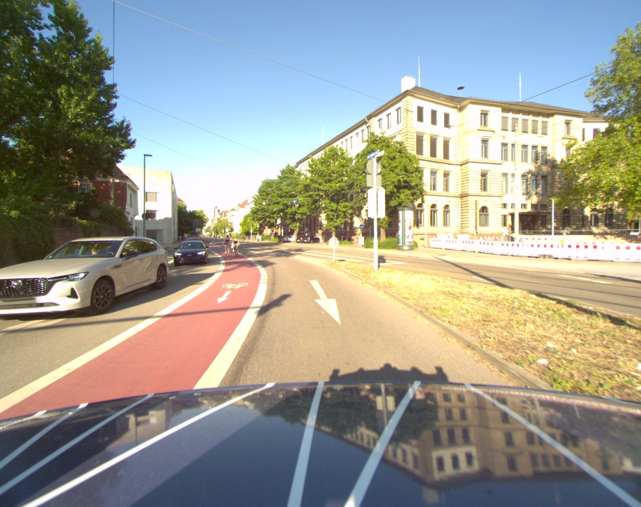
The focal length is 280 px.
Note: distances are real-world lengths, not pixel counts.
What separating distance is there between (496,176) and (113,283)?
44215 mm

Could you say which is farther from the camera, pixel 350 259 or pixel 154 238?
pixel 154 238

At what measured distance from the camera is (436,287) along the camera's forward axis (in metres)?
8.10

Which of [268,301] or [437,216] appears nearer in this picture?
[268,301]

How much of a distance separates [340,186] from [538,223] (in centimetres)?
2984

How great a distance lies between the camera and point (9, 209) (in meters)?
12.0

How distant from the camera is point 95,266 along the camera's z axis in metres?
6.36

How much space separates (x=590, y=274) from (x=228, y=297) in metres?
14.2

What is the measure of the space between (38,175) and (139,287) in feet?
55.3

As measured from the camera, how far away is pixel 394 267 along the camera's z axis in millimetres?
14321

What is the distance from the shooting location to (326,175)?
39457mm

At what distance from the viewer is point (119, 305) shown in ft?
24.7

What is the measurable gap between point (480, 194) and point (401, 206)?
16339 mm

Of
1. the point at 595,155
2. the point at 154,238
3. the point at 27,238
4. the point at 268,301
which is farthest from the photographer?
the point at 154,238

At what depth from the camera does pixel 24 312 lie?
5.28 m

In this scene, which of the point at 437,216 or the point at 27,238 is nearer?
the point at 27,238

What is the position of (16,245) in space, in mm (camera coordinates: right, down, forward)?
(-12444, -340, 11682)

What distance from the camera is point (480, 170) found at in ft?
123

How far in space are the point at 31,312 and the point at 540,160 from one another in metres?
53.4

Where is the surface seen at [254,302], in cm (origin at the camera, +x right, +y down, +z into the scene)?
(-171, 125, 748)

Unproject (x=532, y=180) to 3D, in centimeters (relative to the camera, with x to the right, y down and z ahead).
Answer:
(3132, -1076, 4128)

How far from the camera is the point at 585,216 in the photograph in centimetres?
4448

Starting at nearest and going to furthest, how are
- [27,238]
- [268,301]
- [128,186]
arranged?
[268,301]
[27,238]
[128,186]
